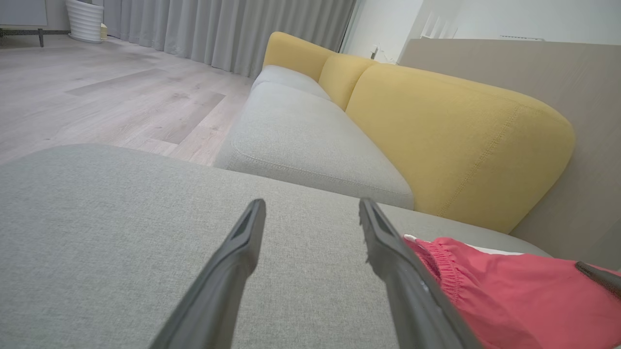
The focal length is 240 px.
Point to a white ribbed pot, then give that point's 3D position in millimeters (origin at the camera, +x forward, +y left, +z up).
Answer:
(85,20), at (2218, 2256, 1653)

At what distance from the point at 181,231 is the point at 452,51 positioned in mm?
1477

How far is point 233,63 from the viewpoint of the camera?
329.1 cm

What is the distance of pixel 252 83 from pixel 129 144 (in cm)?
237.3

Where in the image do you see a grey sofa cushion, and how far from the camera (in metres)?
[301,141], 0.658 metres

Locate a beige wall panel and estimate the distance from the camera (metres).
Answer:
(533, 78), 0.771 metres

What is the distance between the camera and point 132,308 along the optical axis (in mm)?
173

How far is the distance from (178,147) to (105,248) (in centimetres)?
104.1

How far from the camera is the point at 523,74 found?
811mm

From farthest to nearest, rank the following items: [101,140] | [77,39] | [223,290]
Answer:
[77,39] → [101,140] → [223,290]

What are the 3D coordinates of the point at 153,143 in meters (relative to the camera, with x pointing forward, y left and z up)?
(1.077, 0.722, 0.189)

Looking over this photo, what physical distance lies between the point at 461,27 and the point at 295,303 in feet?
6.579

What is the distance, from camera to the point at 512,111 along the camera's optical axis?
1.803 feet

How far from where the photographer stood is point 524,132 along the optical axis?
1.781ft

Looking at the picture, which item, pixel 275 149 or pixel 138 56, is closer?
pixel 275 149

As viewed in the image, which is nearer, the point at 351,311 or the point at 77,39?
the point at 351,311

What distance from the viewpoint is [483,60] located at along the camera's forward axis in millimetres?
987

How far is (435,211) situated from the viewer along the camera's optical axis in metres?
0.675

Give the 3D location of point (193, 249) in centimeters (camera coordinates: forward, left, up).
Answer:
(23.2, 11.5, -6.4)

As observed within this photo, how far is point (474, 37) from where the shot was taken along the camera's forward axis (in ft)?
4.567
